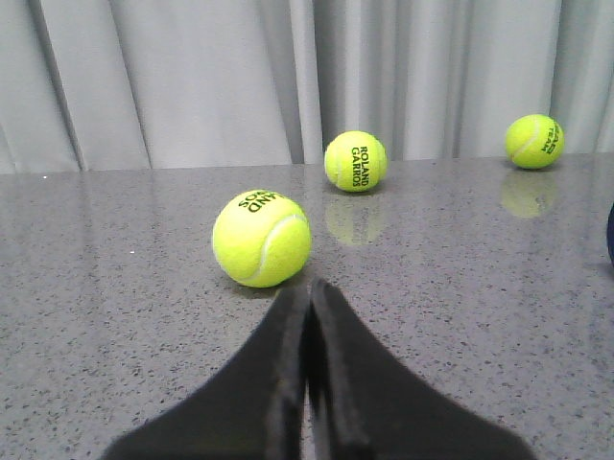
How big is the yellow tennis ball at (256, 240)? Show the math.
Real size ≈ 6.6 cm
Edges: (220, 265), (301, 211)
Apparent size = √((301 - 220)² + (265 - 211)²) = 97 px
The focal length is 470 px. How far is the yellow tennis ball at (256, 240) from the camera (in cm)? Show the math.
Depth = focal length × real size / apparent size = 470 × 6.6 / 97 = 32.0 cm
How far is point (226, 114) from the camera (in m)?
0.639
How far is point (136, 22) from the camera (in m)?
0.602
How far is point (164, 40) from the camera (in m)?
0.608
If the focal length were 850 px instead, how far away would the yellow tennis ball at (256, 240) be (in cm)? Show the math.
Depth = focal length × real size / apparent size = 850 × 6.6 / 97 = 57.8 cm
